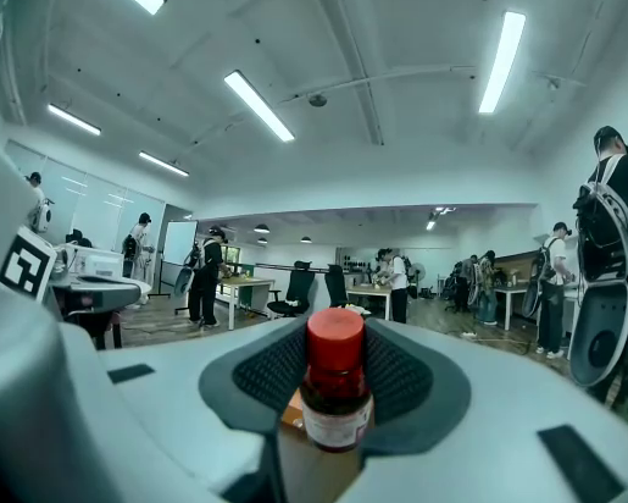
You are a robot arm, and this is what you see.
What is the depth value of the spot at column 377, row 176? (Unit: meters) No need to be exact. 2.89 m
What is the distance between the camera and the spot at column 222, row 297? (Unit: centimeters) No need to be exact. 456 cm
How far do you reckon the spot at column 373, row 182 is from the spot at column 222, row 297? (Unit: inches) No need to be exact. 175 in
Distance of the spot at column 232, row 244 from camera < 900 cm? yes
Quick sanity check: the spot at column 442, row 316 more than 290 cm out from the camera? yes
